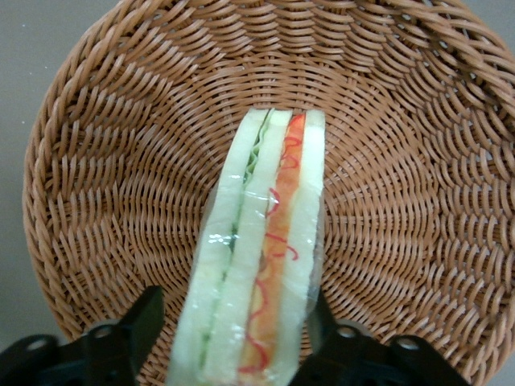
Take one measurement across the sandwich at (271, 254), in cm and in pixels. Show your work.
Actual size: about 5.3 cm
Opposite edges: (200, 237), (320, 267)
Apparent size = sqrt((320 - 200)^2 + (267 - 237)^2) = 124 px
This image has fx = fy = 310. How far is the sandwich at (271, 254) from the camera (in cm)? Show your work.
Depth = focal length * actual size / apparent size = 310 * 5.3 / 124 = 13.2 cm
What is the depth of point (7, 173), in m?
0.237
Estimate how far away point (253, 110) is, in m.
0.179
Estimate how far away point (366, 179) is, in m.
0.203
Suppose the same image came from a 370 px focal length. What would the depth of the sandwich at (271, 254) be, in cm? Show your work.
Depth = focal length * actual size / apparent size = 370 * 5.3 / 124 = 15.8 cm
